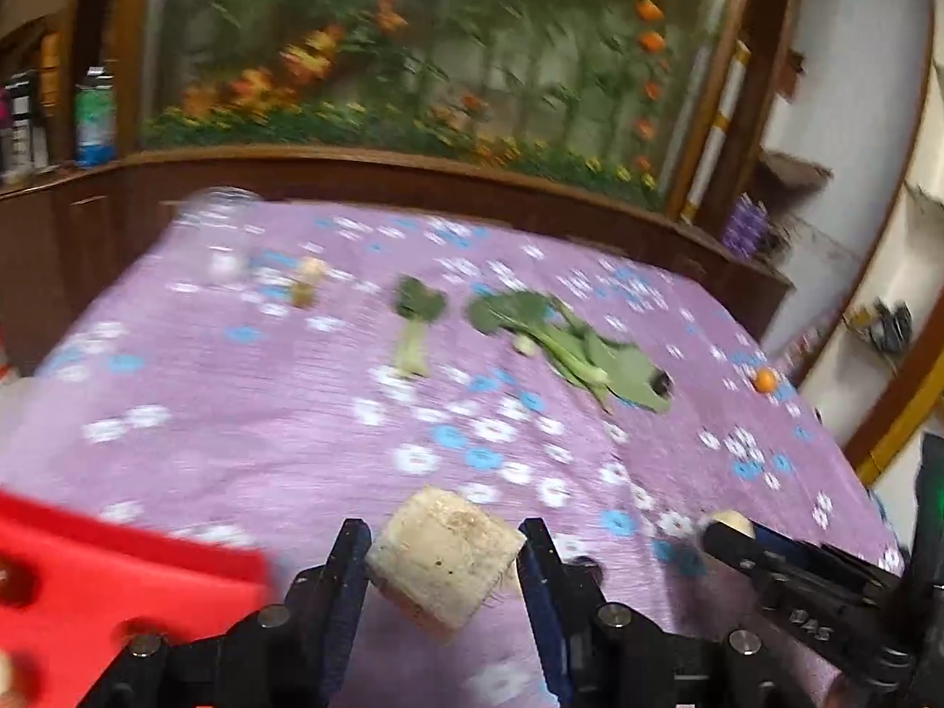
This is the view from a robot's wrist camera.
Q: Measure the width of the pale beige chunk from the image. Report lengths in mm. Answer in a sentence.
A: The width of the pale beige chunk is 31 millimetres.
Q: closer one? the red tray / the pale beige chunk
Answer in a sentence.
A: The red tray and the pale beige chunk differ in depth, and the closer of them is the pale beige chunk.
